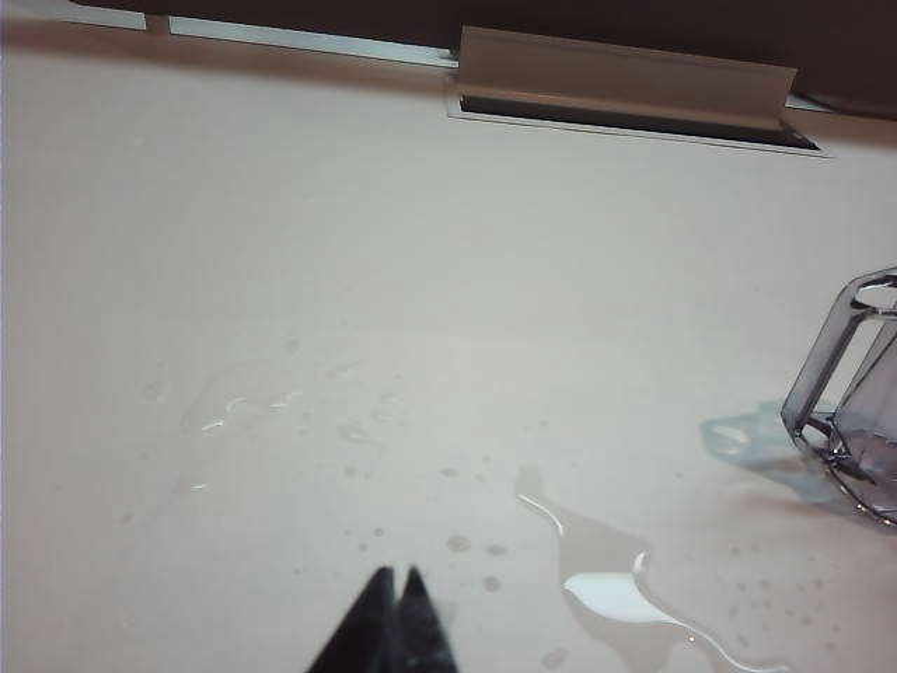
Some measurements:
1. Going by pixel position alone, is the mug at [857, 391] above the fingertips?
Yes.
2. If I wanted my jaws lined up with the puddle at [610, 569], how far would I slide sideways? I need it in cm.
Right: 6.4 centimetres.
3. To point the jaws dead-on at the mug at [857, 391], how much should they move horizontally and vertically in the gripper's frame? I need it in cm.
Right: 17.8 centimetres, then down: 7.4 centimetres.
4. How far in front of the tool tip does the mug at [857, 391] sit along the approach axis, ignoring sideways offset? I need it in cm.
16.6 centimetres.
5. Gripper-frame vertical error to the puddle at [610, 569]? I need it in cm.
Down: 11.2 centimetres.
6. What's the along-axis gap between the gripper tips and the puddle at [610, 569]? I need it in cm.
10.2 centimetres.
